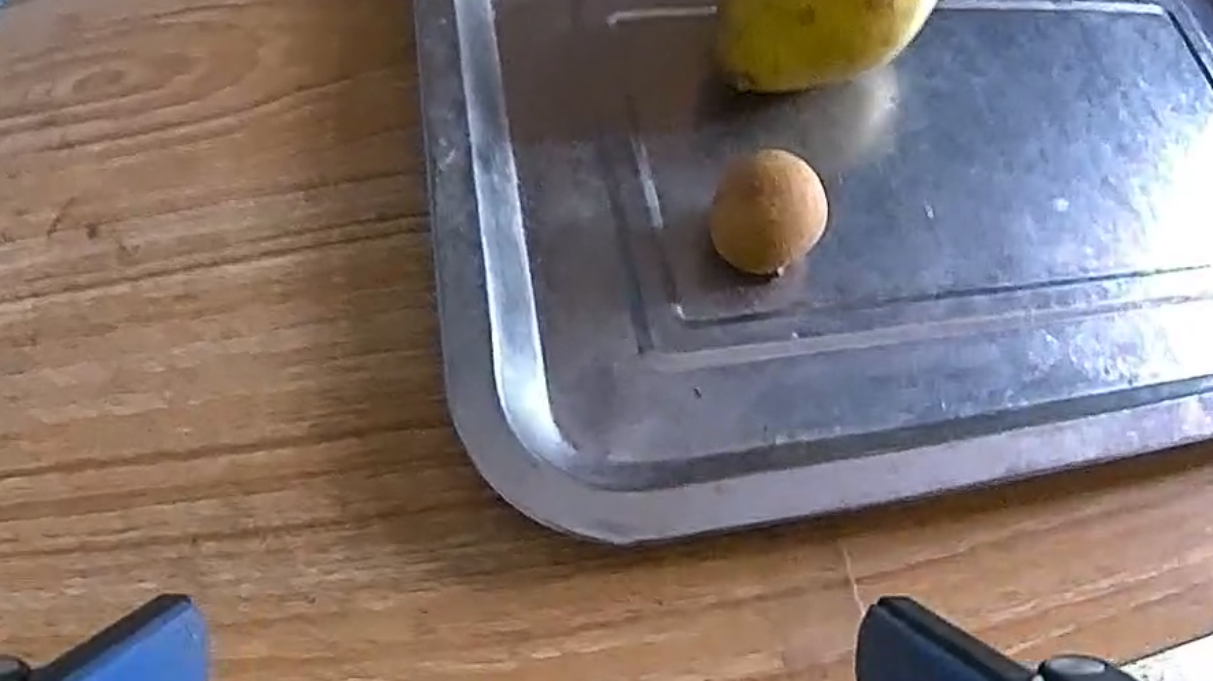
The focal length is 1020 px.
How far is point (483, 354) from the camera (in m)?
0.217
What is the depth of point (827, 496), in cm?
20.3
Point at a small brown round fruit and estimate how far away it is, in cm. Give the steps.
Location: (770, 204)
Opposite edges: (720, 256), (811, 166)
Size in pixels = √((811 − 720)² + (256 − 166)²) = 128 px
True size ≈ 3.1 cm
Depth = focal length × true size / size in pixels = 1020 × 3.1 / 128 = 24.7 cm
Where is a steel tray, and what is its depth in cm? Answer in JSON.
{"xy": [1113, 229], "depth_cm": 25.0}
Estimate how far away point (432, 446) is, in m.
0.223
